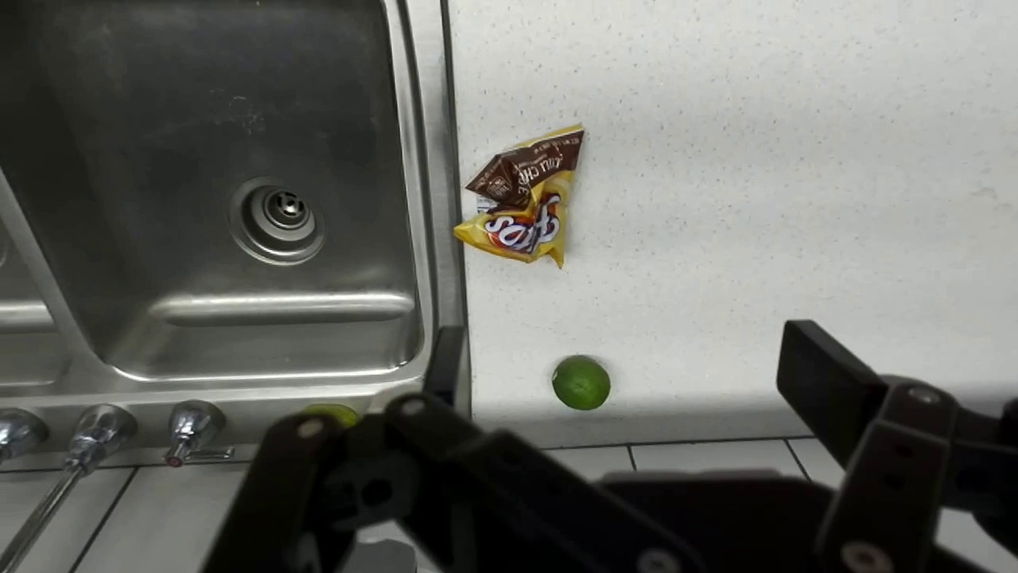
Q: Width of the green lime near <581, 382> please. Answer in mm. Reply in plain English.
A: The true width of the green lime near <581, 382> is 67 mm.
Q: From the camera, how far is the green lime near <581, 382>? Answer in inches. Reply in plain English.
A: The green lime near <581, 382> sits 25.3 in from the camera.
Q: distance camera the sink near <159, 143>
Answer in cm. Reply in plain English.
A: The distance from the camera to the sink near <159, 143> is 63.9 cm.
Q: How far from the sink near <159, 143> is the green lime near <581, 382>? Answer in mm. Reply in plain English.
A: Measured point to point, the green lime near <581, 382> and the sink near <159, 143> are 535 mm apart.
